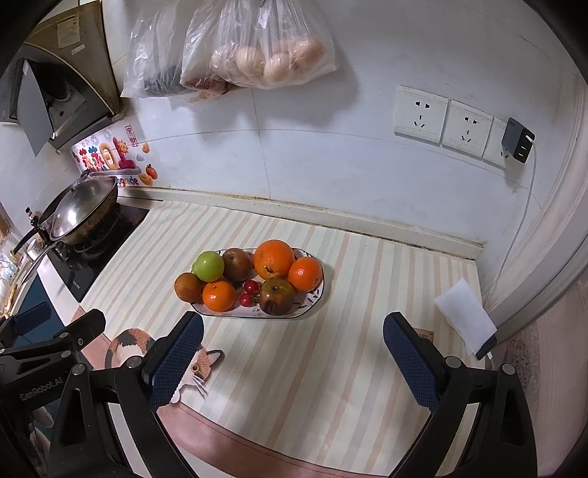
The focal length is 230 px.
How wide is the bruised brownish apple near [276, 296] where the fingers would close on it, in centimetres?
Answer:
Something like 5.6 cm.
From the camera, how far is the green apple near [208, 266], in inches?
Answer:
14.7 in.
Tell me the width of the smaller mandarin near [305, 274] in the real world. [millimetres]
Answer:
Maybe 60 mm.
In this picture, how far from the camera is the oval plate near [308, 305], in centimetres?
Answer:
Around 39.2 cm.
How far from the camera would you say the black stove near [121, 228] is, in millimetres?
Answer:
Somewhere near 624 mm.
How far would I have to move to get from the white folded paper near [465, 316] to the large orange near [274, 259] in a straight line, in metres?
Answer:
Around 0.393 m.
